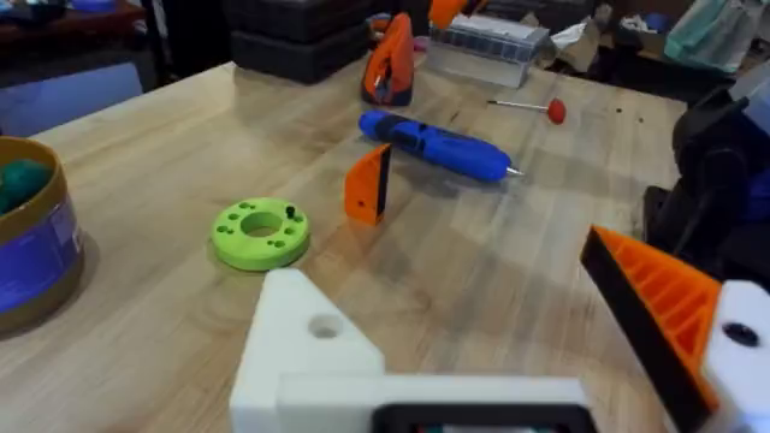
### Measure the width of the screwdriver @ (469, 155) from the image. No need to be exact. Reply in plain English.
Something like 4 centimeters.

### Which object lies further away from the lens, the bucket @ (41, 247) or the screwdriver @ (469, 155)? Reply in plain English.
The screwdriver is more distant.

### Compute the real length of the screwdriver @ (469, 155). No need to be exact. Reply in plain English.
That's around 22 centimeters.

### Calculate the distance from the bucket @ (41, 247) to the screwdriver @ (469, 155). No need to be exact. Reply in plain English.
I get 41 centimeters.

